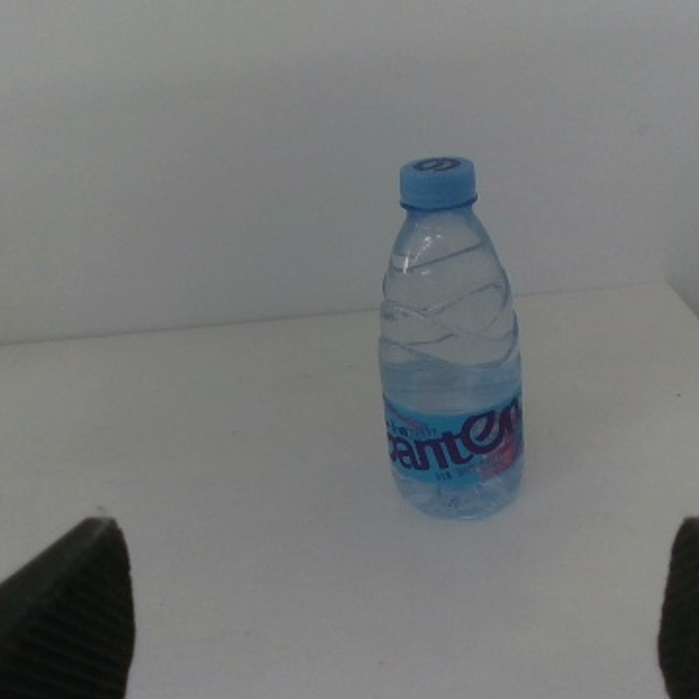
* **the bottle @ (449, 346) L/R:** right
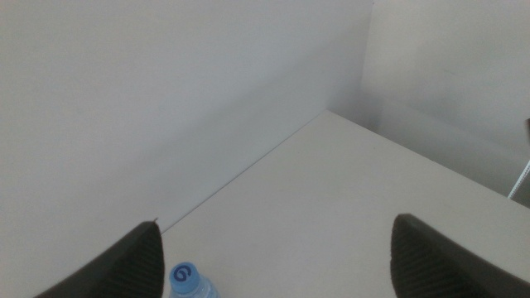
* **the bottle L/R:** left
